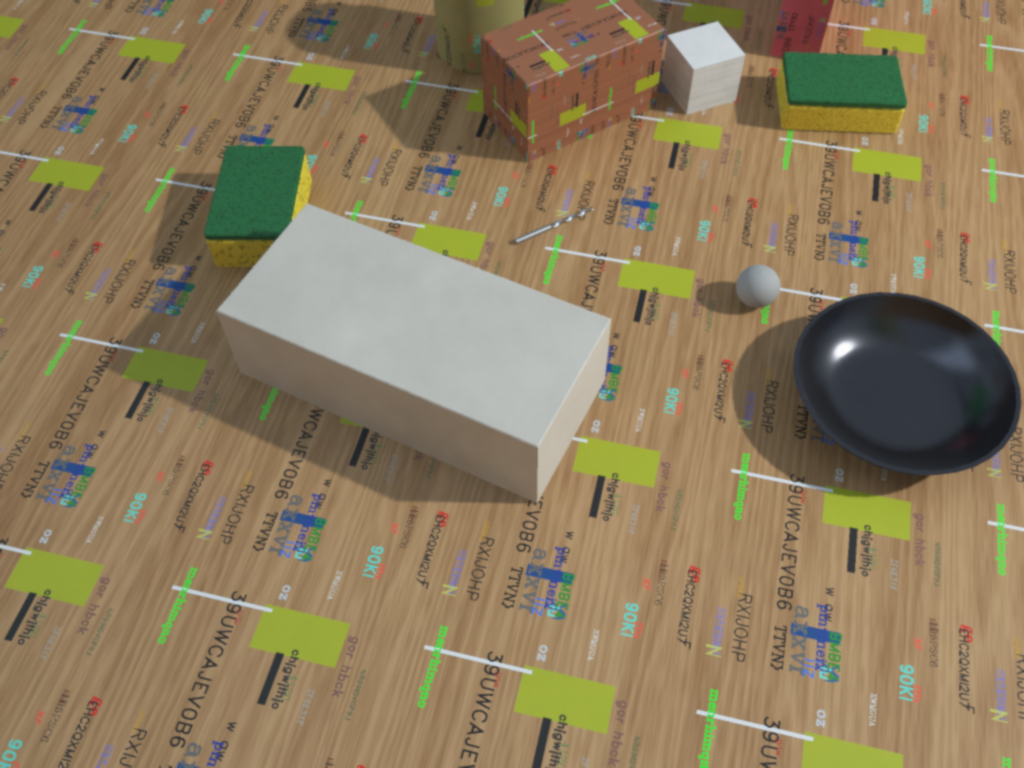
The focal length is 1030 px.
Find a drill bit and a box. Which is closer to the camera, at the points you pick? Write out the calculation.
Drill bit: at (549, 226), depth ~ 75.9 cm
Box: at (419, 348), depth ~ 61.8 cm
Comparison: 61.8 < 75.9
Closer: box
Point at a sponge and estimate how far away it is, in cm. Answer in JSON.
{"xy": [255, 201], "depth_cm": 73.3}
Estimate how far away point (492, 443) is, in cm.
60.0
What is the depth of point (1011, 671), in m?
0.571
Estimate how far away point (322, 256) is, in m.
0.660
